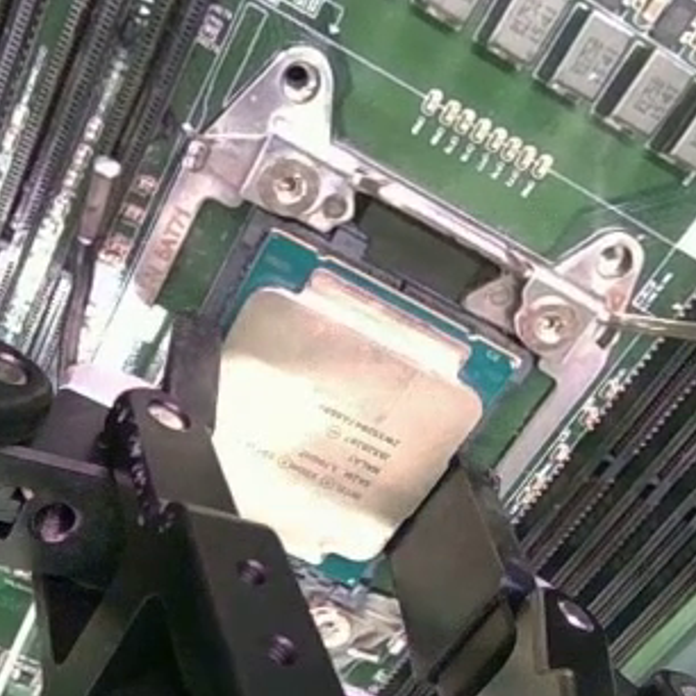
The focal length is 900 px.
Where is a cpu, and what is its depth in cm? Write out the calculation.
Position in the image: (342, 396)
Opposite edges: (221, 354), (443, 471)
Span in pixels = √((443 - 221)² + (471 - 354)²) = 251 px
True span ≈ 4.2 cm
Distance = focal length · true span / span in pixels = 900 · 4.2 / 251 = 15.1 cm
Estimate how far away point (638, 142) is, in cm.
13.3
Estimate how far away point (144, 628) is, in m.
0.09
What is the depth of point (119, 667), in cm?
9.1
